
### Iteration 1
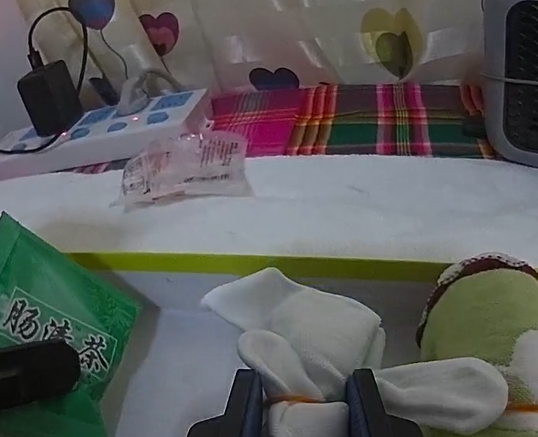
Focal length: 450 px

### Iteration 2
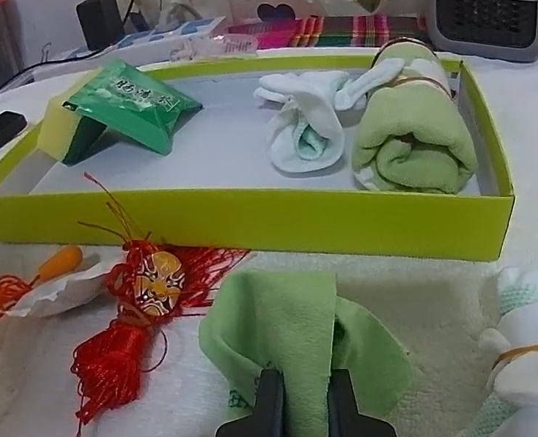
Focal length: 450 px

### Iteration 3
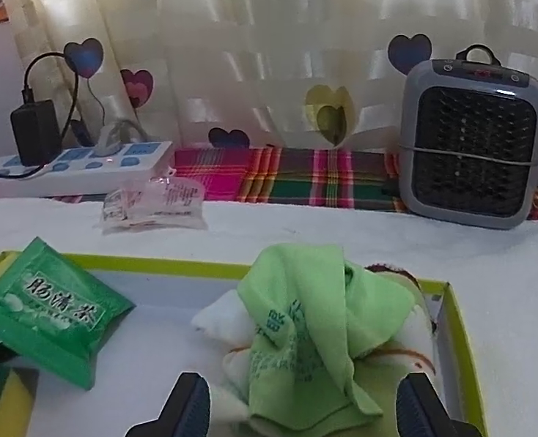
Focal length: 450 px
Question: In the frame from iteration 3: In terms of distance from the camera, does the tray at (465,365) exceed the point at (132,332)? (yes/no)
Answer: no

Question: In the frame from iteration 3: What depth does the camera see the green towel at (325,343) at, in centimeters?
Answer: approx. 15.5cm

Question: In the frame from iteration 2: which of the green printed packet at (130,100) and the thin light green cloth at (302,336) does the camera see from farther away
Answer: the green printed packet

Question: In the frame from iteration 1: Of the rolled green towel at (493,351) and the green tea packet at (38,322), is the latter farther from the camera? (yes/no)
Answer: yes

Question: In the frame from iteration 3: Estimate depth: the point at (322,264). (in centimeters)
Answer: approx. 18.2cm

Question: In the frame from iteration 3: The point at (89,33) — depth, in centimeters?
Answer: approx. 43.3cm

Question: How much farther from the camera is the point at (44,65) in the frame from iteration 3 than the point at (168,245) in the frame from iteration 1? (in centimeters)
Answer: 20.2cm

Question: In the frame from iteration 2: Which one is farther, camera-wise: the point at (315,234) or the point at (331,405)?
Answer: the point at (315,234)

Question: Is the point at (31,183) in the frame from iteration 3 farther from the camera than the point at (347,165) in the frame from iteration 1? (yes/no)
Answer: yes

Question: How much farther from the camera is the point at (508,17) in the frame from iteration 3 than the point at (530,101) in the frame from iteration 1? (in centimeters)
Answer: 14.2cm

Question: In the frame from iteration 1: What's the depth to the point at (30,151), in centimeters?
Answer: approx. 38.6cm

